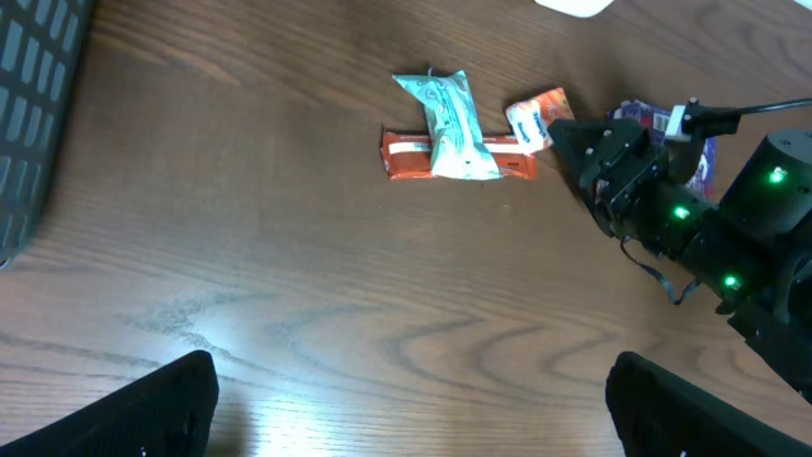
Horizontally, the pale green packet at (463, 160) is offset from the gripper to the right.
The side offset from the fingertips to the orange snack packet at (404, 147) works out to 0.5 centimeters left.
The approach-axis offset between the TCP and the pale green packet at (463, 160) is 29.7 centimeters.
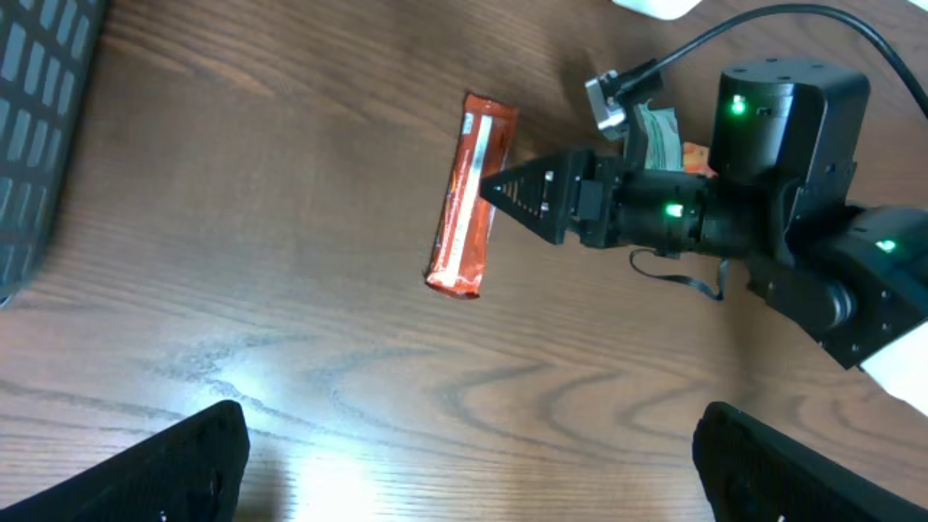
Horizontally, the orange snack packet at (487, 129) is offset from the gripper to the right.
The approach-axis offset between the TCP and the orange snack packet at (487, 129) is 36.6 centimeters.
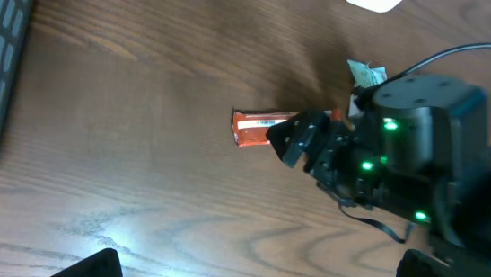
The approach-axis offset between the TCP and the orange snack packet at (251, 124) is 32.0 centimeters.
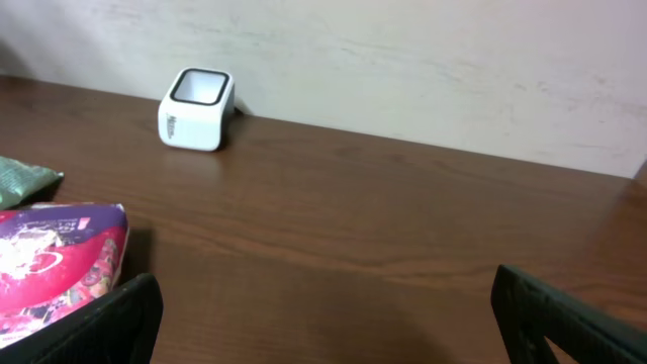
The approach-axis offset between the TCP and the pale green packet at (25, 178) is 22.1 centimeters.
